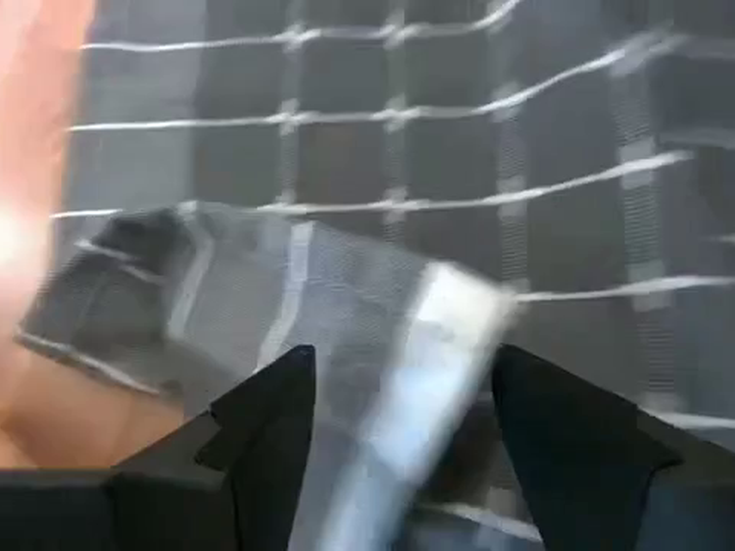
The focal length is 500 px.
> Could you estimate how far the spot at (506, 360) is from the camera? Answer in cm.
9.9cm
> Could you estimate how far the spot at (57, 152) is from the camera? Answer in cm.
16.3cm
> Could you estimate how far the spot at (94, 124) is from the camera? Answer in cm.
16.1cm
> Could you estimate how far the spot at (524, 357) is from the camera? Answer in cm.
9.8cm
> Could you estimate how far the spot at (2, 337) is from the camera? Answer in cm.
15.3cm
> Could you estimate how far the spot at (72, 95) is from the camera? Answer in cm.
16.8cm
